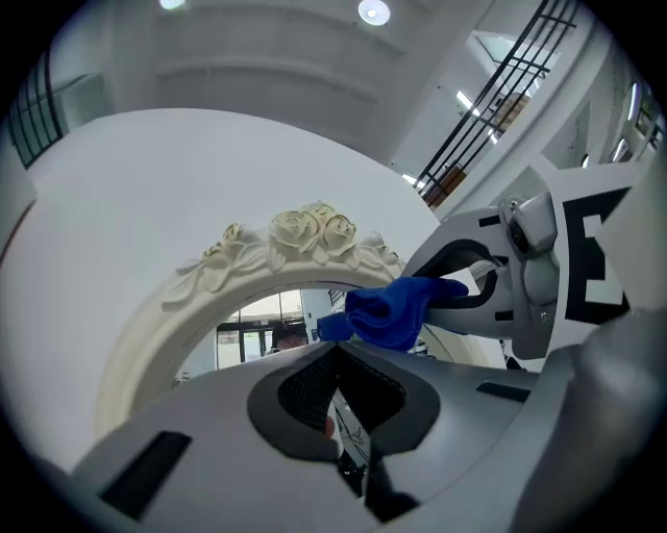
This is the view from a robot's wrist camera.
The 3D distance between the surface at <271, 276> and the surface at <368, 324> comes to 0.100 m.
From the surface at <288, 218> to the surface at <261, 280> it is 0.070 m.
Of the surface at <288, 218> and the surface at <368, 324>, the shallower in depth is the surface at <368, 324>.
